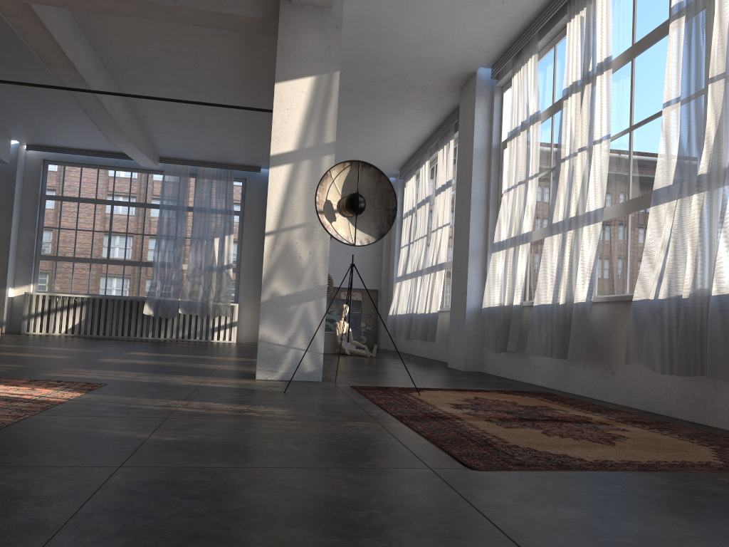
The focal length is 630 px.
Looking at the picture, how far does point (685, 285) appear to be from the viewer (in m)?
3.97

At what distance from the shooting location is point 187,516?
1.66 meters

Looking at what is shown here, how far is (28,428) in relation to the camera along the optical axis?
2766mm

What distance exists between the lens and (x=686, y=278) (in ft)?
13.0

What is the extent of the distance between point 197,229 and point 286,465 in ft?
40.7

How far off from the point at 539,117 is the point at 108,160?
1051 cm

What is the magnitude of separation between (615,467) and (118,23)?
24.8ft

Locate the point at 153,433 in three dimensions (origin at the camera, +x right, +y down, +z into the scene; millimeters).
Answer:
(-1056, 648, 2799)

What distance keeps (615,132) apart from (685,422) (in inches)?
104

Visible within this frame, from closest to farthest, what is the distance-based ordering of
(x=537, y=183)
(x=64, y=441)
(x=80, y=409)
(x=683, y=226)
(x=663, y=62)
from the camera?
(x=64, y=441) < (x=80, y=409) < (x=683, y=226) < (x=663, y=62) < (x=537, y=183)

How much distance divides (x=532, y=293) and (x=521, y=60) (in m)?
2.75

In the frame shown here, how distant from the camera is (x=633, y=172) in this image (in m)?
5.24

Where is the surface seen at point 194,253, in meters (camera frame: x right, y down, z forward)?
(-4.32, -0.73, 13.84)

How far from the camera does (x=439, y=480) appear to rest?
2.20 meters

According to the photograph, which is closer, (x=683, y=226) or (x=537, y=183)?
(x=683, y=226)

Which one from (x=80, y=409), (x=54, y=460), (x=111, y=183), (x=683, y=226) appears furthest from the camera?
(x=111, y=183)

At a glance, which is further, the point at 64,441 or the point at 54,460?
the point at 64,441

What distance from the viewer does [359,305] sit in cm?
1472

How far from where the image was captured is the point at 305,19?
585 cm

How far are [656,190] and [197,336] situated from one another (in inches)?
440

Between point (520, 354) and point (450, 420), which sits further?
point (520, 354)

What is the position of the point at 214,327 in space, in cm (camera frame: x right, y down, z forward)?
(-387, 88, 1382)

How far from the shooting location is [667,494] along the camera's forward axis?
216 cm
